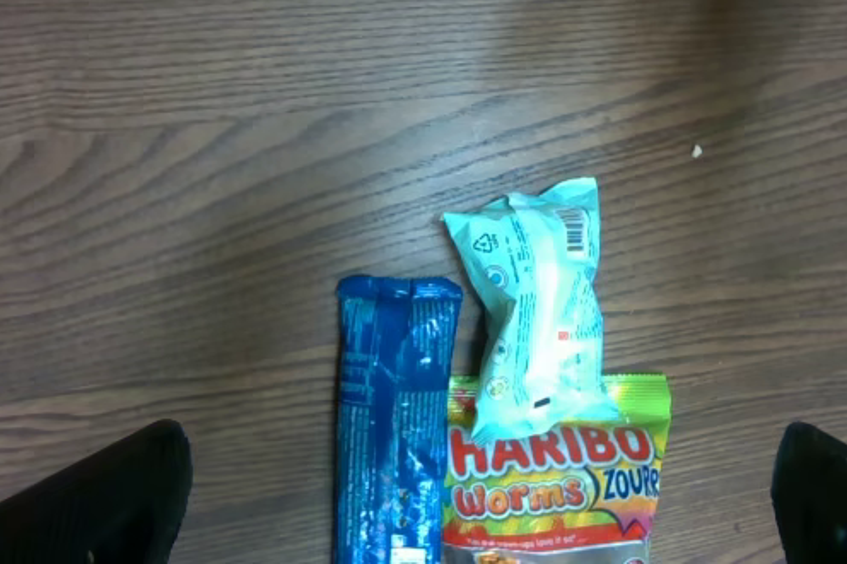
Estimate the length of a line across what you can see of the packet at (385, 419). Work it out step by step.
Real span ≈ 5.2 cm
Edge pixels: (338, 419), (444, 420)
Span in pixels = √((444 - 338)² + (420 - 419)²) = 106 px
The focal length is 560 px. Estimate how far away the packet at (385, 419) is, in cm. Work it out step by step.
Distance = focal length · real span / span in pixels = 560 · 5.2 / 106 = 27.5 cm
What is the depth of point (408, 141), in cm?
29.1
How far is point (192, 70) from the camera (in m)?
0.27
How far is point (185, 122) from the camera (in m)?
0.27
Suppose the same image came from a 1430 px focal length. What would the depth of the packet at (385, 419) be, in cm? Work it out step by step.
Distance = focal length · real span / span in pixels = 1430 · 5.2 / 106 = 70.2 cm
